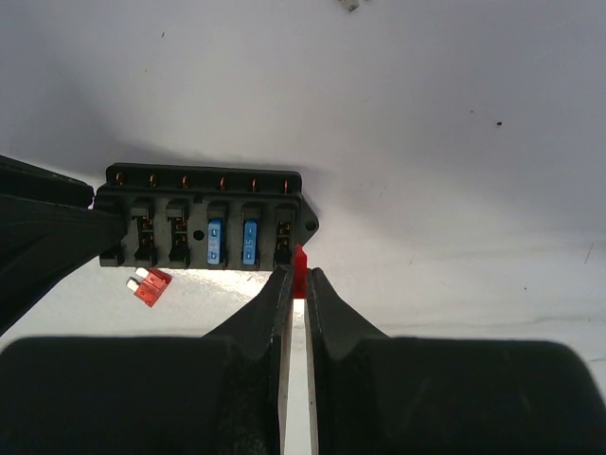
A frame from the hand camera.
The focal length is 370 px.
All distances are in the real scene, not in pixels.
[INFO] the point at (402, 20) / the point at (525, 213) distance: 12.3 cm.
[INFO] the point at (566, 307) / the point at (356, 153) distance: 16.9 cm.
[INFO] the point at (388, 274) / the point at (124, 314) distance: 15.3 cm.
